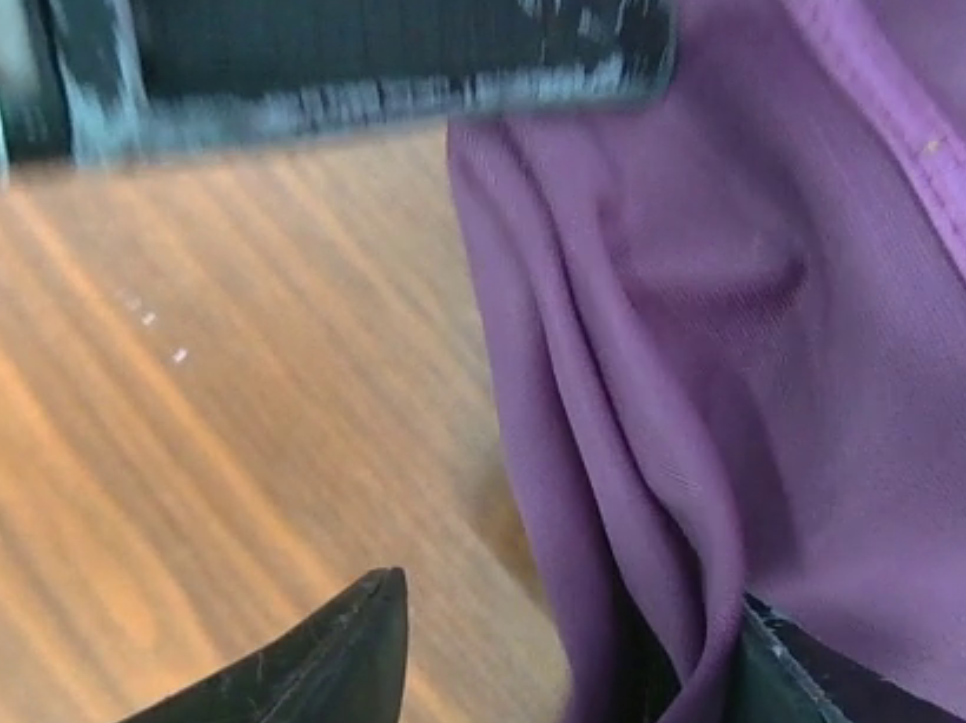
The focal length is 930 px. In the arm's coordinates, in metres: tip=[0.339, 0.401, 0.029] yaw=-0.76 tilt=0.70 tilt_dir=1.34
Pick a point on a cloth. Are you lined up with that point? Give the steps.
Cloth: pixel (891, 333)
Going straight down, the gripper lands at: (559, 576)
Offset right in the picture ≈ 0.048 m
Offset up in the picture ≈ 0.043 m
Picture right, in the arm's axes = (cos(yaw), sin(yaw)) = (cos(-0.76), sin(-0.76)) = (0.725, -0.689)
Picture up, in the arm's axes = (-sin(yaw), cos(yaw)) = (0.689, 0.725)
Move = offset right × picture right + offset up × picture up = 0.048 × (0.725, -0.689) + 0.043 × (0.689, 0.725) = (0.064, -0.002) m
Target = tip + move = (0.339, 0.401) + (0.064, -0.002) = (0.403, 0.399) m
Distance to move = √(0.064² + (-0.002)²) = 0.064 m
Lined up (within 0.02 m)? 0.064 ≥ 0.02, so no
